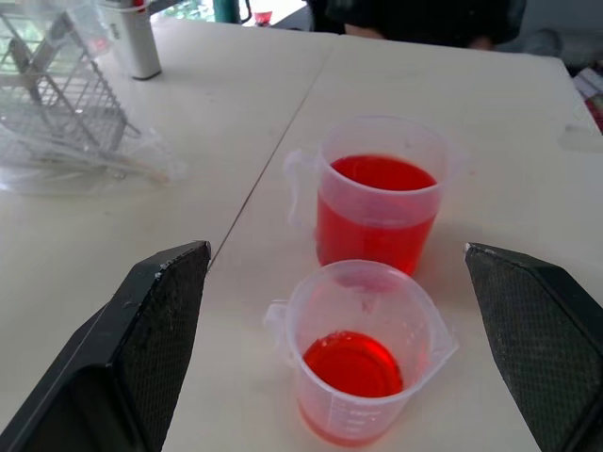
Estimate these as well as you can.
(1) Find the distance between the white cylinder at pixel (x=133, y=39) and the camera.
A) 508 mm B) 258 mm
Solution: A
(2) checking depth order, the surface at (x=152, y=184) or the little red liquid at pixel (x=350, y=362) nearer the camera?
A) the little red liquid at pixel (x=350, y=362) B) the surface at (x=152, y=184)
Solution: A
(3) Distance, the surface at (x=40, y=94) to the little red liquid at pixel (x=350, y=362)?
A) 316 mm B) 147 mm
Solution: A
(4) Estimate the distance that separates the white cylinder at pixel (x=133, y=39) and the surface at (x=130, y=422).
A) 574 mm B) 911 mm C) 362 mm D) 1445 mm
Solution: A
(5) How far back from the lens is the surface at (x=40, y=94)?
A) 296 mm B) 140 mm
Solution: A
